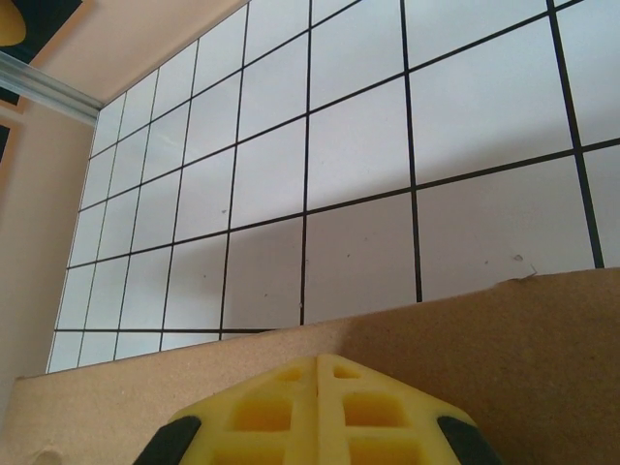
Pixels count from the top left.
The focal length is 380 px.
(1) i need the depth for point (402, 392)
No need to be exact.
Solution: around 7 cm
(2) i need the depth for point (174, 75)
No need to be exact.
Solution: around 55 cm
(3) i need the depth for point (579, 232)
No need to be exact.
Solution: around 21 cm
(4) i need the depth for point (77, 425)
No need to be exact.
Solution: around 17 cm
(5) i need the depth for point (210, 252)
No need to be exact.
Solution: around 40 cm
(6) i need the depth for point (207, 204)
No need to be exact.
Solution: around 43 cm
